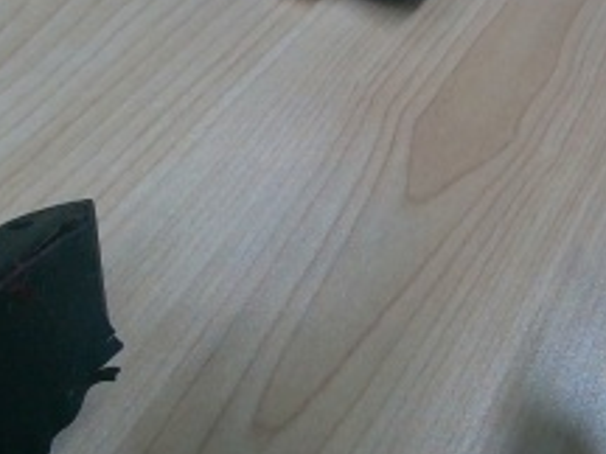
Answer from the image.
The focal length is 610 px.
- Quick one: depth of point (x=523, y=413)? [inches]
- about 4.3 inches
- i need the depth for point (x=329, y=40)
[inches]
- about 6.5 inches
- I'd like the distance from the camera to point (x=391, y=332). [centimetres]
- about 11.8 centimetres
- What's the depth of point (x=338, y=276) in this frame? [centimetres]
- about 12.5 centimetres
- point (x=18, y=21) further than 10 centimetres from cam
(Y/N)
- Y
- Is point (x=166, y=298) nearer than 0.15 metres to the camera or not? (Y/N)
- Y
